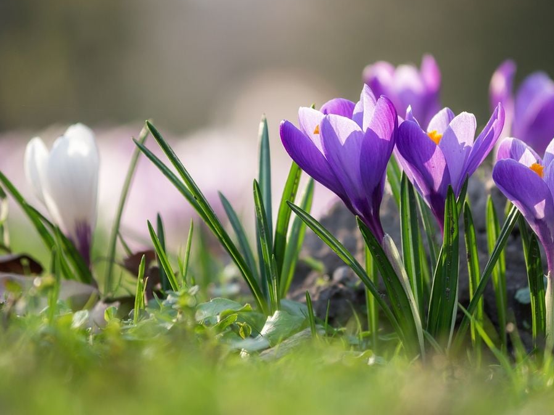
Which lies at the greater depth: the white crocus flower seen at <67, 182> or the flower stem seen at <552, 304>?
The white crocus flower is deeper.

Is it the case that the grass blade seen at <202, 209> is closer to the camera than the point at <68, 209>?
yes

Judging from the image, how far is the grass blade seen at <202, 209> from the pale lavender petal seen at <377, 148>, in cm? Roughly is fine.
Around 8 cm.

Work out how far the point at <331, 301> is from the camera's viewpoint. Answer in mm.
Roughly 486 mm from the viewpoint.

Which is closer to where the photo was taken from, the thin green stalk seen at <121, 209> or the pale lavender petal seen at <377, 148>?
That's the pale lavender petal.

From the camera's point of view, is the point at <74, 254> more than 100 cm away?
no

